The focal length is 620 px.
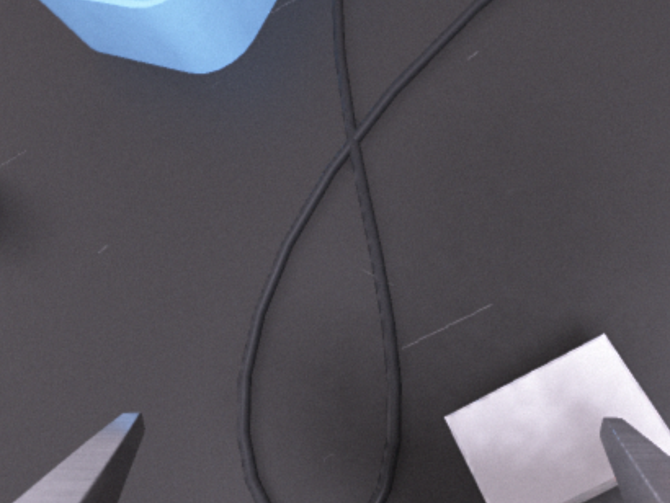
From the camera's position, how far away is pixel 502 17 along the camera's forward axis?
304mm

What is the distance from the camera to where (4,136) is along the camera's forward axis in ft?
1.36

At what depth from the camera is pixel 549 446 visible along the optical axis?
0.18 metres

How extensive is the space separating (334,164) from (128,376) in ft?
0.47

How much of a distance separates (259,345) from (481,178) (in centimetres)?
12.6

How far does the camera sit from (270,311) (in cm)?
28.9

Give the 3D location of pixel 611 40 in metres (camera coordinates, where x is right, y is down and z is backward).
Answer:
(0.126, -0.096, -0.277)

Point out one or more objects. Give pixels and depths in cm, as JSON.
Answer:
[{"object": "block", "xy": [553, 435], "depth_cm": 18.2}]

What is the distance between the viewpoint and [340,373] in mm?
264

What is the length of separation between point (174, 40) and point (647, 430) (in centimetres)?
29.7

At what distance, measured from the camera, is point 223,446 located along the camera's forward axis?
27.1cm

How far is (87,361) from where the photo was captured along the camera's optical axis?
31.7 cm

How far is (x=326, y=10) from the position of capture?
351mm

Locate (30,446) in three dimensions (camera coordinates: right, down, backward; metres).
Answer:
(-0.150, 0.097, -0.310)
